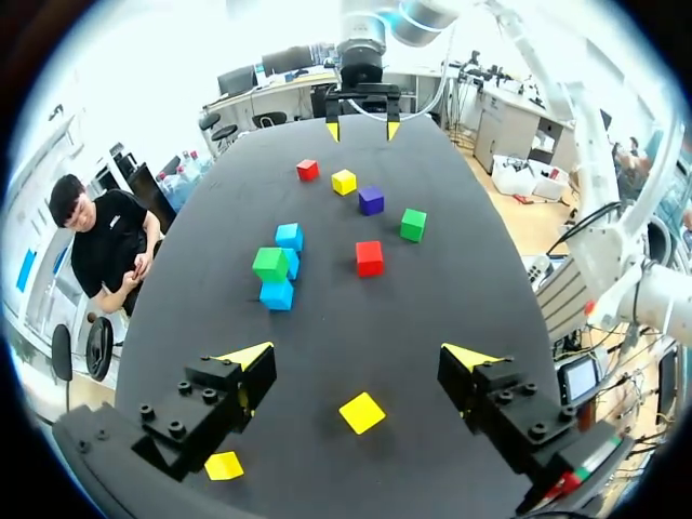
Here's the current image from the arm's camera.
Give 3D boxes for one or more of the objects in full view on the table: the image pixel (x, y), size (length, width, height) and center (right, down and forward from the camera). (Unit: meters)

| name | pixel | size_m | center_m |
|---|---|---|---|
| blue cube | [276, 296] | [0.037, 0.025, 0.029] | [-0.080, 0.046, 0.263] |
| red cube | [369, 255] | [0.032, 0.031, 0.030] | [0.030, 0.001, 0.281] |

